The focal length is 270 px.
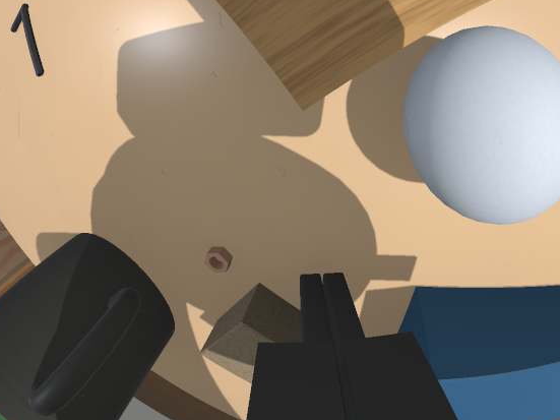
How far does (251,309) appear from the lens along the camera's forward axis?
0.322 feet

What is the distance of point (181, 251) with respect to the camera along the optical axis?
0.115 metres

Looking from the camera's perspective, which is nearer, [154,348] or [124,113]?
[124,113]

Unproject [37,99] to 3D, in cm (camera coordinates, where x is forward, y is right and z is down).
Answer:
(9.9, -13.6, -6.0)

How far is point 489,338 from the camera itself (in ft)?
0.216

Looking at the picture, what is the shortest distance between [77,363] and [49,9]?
158 millimetres

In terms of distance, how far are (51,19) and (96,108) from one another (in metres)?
0.063

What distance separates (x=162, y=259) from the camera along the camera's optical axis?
0.399ft

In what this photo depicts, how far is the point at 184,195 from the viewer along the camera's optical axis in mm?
101

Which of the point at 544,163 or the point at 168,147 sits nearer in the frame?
the point at 544,163

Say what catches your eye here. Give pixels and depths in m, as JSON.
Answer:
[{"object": "hex key", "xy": [29, 38], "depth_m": 0.079}, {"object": "nut", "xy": [215, 262], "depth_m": 0.110}, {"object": "box", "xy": [512, 351], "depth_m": 0.058}, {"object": "bulb", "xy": [502, 125], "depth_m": 0.030}, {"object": "mug", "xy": [55, 330], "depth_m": 0.079}]

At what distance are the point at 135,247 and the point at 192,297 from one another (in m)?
0.038

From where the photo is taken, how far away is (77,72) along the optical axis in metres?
0.087

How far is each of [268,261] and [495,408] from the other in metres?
0.114

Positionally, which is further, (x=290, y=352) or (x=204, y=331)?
(x=204, y=331)

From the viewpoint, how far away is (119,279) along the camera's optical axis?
0.117m

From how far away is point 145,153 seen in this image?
97 millimetres

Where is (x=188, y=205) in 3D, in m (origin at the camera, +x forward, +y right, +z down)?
(0.103, -0.036, -0.001)
